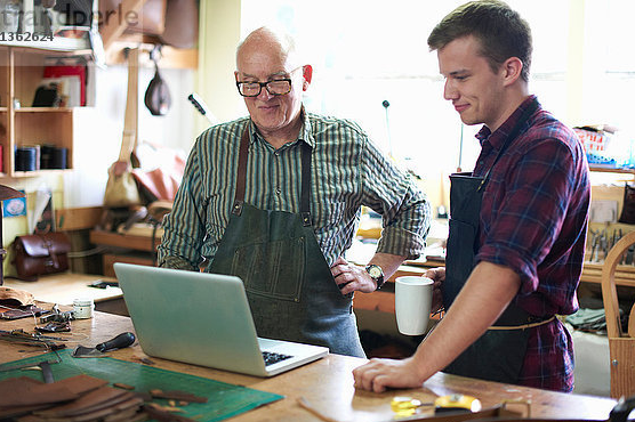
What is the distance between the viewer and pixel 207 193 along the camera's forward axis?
2.53m

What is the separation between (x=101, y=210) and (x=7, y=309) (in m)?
2.71

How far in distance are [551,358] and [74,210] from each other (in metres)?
3.83

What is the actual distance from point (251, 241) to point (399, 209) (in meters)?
0.57

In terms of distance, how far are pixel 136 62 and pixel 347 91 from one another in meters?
1.50

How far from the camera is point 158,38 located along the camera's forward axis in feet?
17.9

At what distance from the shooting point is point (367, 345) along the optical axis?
4925 mm

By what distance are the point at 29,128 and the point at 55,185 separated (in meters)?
0.42

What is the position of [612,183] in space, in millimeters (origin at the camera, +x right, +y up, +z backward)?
(1708, 162, -4471)

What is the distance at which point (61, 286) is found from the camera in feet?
14.4

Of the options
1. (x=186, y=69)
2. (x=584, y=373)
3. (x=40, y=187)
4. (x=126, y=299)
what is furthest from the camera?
(x=186, y=69)

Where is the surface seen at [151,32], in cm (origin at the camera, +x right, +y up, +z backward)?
(-114, 123, -530)

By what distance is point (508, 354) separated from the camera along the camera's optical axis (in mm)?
1962

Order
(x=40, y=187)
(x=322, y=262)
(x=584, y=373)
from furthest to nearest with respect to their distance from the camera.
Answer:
(x=40, y=187) → (x=584, y=373) → (x=322, y=262)

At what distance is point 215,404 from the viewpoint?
1669mm

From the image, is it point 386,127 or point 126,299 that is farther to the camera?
point 386,127

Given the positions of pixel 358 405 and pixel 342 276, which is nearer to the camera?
pixel 358 405

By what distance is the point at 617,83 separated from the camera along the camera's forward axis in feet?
15.3

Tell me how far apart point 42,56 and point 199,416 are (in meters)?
3.71

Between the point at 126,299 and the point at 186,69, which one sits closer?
the point at 126,299

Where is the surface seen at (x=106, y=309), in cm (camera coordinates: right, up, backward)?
(-105, -49, -384)

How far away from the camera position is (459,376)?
186 centimetres

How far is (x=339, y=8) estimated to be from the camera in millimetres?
5518
